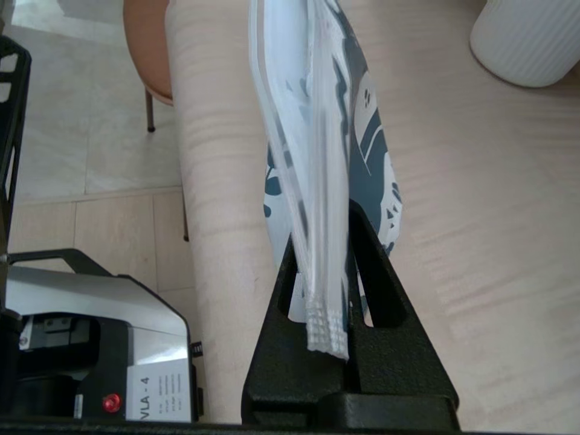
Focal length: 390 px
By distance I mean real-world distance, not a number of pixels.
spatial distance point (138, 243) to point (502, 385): 1010 mm.
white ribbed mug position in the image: (542, 36)
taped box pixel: Not visible.
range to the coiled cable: Not in frame.
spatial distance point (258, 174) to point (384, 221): 114 mm.
